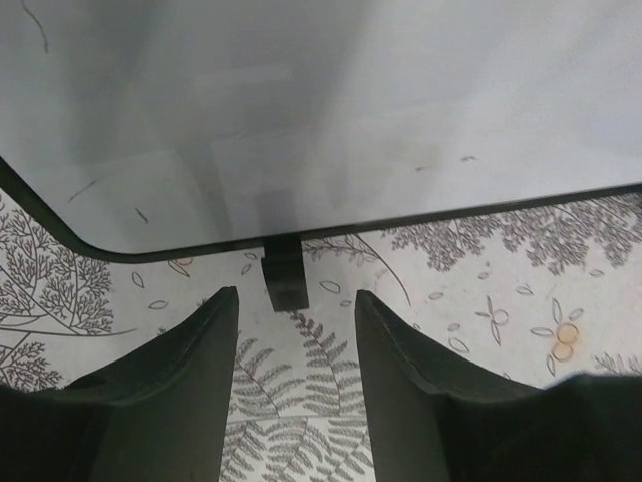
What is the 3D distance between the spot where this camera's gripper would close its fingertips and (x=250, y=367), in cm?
4.2

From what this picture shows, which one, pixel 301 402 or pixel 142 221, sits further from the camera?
pixel 301 402

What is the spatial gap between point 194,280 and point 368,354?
3.20 inches

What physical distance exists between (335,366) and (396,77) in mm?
119

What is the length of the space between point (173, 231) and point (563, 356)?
16.7 cm

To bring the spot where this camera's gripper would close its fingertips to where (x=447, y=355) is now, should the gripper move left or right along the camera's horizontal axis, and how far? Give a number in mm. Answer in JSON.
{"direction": "right", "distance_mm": 34}

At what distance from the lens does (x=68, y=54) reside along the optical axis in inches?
2.90

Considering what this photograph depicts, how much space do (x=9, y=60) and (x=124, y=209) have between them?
0.158ft

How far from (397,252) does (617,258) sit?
96 mm

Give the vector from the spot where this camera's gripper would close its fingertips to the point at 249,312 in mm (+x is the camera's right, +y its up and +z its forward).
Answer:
(-20, -8, 19)

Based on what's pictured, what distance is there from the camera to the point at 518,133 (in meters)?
0.12

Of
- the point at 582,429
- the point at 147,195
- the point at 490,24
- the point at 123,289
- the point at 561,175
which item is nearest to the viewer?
the point at 582,429

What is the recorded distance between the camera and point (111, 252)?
13.3 centimetres

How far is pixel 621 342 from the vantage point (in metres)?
0.19

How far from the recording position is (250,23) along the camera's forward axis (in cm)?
7.5

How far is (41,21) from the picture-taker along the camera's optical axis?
0.07 m

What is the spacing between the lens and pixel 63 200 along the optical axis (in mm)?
107

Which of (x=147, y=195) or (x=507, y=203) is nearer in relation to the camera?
(x=147, y=195)

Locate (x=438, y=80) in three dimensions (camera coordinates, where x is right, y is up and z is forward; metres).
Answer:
(0.025, 0.035, 0.095)

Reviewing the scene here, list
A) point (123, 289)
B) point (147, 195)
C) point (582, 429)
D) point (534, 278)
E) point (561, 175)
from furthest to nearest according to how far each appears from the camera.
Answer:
point (534, 278), point (123, 289), point (561, 175), point (147, 195), point (582, 429)

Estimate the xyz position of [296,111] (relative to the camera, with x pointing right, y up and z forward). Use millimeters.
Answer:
(-6, 28, 95)

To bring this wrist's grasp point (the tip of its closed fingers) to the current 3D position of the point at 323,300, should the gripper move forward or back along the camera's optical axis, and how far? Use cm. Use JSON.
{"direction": "forward", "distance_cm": 2.2}

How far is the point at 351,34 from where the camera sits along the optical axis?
0.08 m

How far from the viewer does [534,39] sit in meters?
0.09

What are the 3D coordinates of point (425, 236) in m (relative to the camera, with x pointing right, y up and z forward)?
(0.042, 0.002, 0.174)

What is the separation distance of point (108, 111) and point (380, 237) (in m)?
0.11

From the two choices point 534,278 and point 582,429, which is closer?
point 582,429
